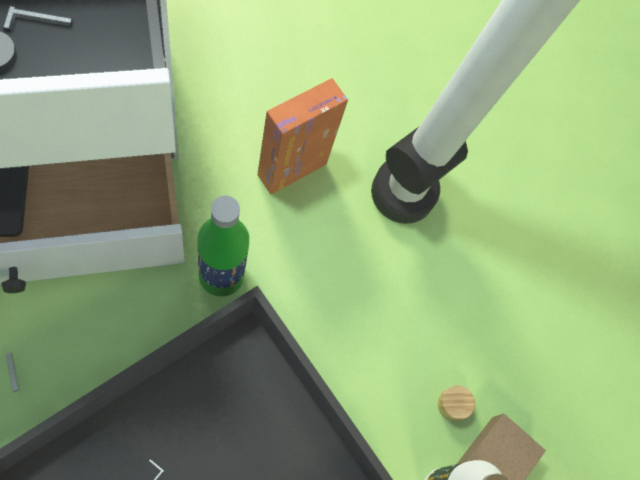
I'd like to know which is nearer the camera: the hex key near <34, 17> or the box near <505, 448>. hex key
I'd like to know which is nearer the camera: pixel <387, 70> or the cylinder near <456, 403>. cylinder near <456, 403>
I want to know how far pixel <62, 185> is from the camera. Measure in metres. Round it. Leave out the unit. 1.01
